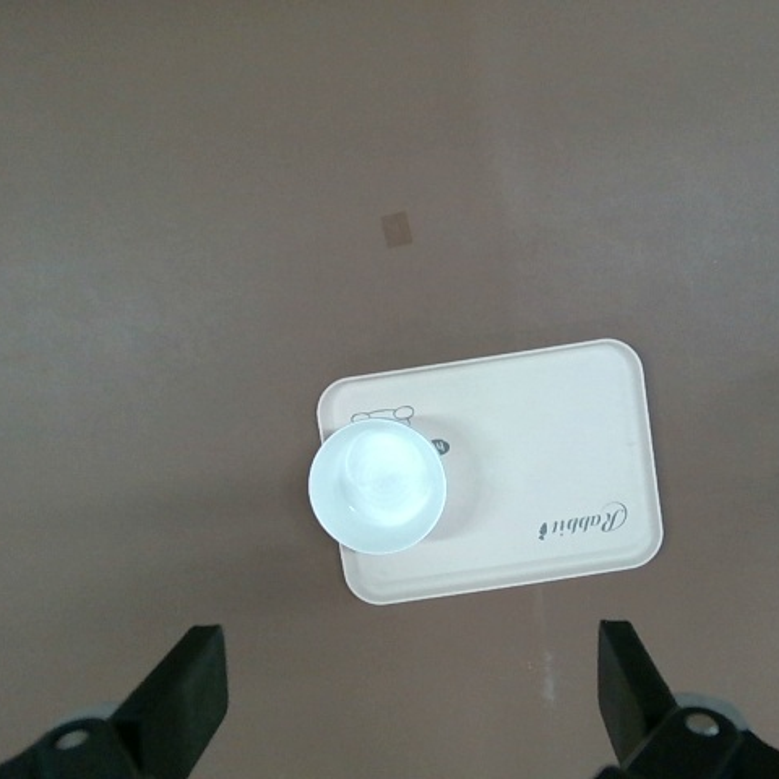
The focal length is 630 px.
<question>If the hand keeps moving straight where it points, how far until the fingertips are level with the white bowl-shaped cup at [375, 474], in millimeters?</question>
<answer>416 mm.</answer>
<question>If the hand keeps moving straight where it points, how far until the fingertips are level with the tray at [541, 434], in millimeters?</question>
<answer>431 mm.</answer>
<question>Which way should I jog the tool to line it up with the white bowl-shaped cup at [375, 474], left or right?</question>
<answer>Left.</answer>
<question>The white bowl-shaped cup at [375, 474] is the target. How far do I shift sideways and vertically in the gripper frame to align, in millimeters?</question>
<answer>63 mm left, then 47 mm down.</answer>
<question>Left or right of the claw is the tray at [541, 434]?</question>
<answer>Right.</answer>
